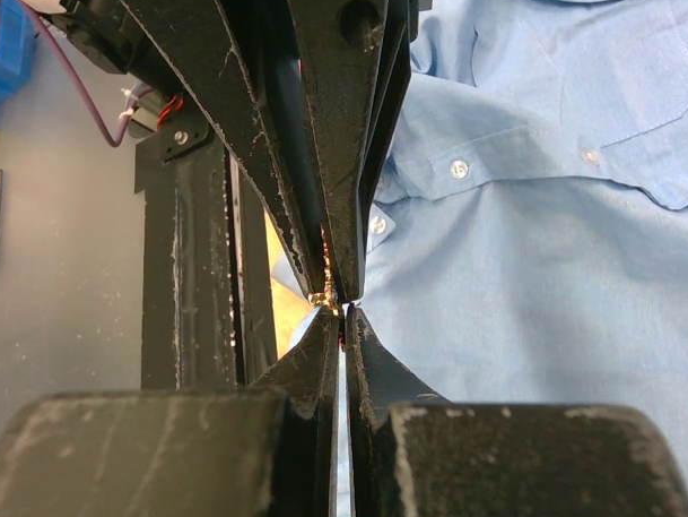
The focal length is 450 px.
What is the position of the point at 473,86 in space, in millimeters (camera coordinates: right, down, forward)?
(85, -113, 291)

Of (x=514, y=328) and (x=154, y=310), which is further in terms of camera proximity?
(x=154, y=310)

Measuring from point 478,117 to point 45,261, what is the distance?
537 millimetres

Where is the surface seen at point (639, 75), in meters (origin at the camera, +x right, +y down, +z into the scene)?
(0.180, -0.112, 0.267)

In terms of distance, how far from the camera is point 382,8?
0.081m

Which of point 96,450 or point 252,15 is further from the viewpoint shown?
point 252,15

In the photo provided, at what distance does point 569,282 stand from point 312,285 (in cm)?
18.8

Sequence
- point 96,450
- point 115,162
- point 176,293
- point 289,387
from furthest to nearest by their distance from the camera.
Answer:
point 115,162 > point 176,293 > point 289,387 > point 96,450

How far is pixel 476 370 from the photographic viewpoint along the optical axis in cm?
26.4

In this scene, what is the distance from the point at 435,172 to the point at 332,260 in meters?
0.186

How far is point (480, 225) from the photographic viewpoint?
0.930 ft

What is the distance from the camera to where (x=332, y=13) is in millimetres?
82

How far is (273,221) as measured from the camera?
0.387ft

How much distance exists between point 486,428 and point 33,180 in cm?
74.7

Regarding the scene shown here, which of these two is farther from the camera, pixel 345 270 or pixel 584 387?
pixel 584 387

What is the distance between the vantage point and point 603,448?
3.1 centimetres

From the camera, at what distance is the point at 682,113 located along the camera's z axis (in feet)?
0.819

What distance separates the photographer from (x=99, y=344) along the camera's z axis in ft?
1.481

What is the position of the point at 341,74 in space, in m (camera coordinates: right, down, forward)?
(0.000, -0.037, 0.090)

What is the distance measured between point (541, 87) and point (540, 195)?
0.082 metres

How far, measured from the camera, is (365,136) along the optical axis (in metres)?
0.100

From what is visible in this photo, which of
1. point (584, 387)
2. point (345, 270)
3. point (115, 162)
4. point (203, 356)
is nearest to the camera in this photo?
point (345, 270)

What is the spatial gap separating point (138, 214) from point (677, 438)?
485 millimetres
